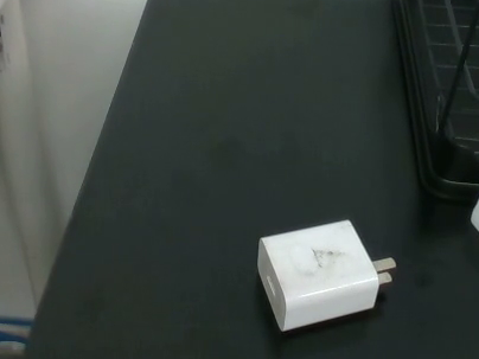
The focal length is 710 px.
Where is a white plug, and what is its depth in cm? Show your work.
Location: (319, 274)
Edge pixels: (263, 287), (369, 259)
Apparent span = sqrt((369 - 263)**2 + (287 - 259)**2) = 110 px
Actual span ~ 5.8 cm
Distance from the camera = focal length * actual span / apparent span = 710 * 5.8 / 110 = 37.4 cm
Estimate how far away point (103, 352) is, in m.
0.349
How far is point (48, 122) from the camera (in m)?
0.822
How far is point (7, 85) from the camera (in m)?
0.719
